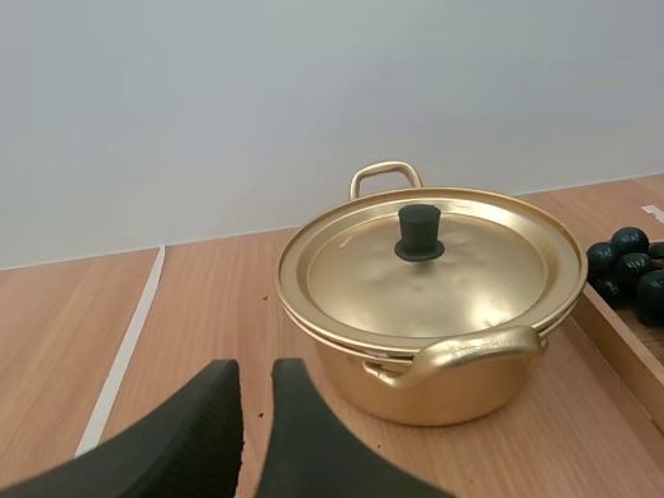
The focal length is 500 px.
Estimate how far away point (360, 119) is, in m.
0.447
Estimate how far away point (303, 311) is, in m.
0.254
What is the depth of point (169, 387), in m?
0.328
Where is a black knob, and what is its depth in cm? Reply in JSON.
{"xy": [420, 232], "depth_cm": 26.7}
